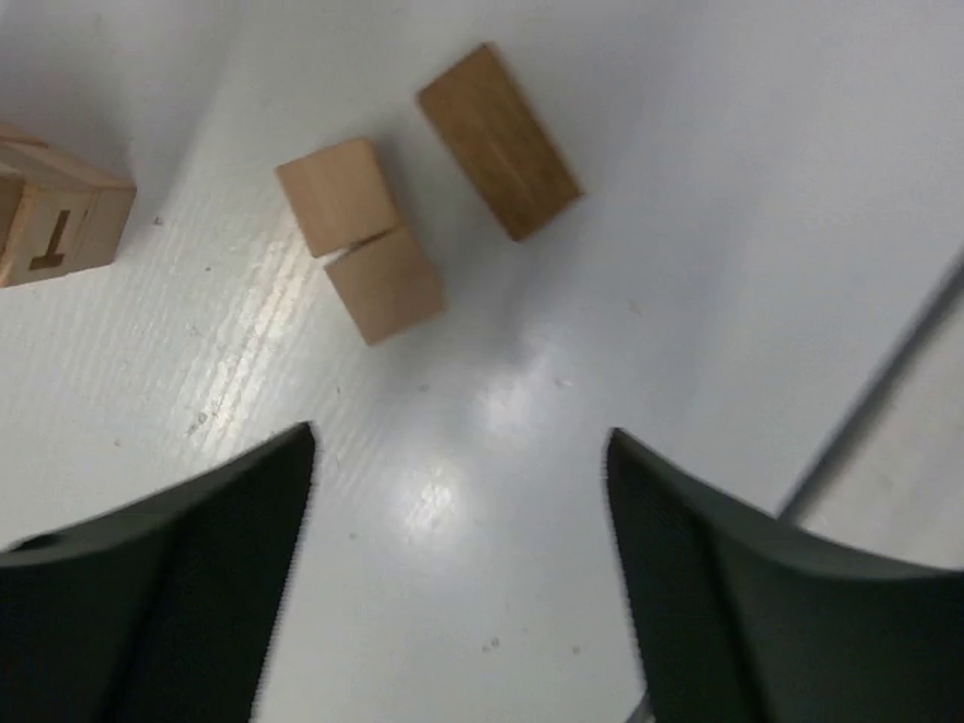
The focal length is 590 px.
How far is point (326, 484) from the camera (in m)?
0.24
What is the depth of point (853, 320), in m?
0.24
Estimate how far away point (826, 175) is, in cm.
22.5
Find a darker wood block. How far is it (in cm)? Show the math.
Location: (497, 140)
Edge pixels: (449, 68), (553, 218)
Apparent size = sqrt((553 - 449)^2 + (218 - 68)^2) = 183 px
Actual size: about 6.0 cm
Distance = focal length * actual size / apparent size = 590 * 6.0 / 183 = 19.3 cm
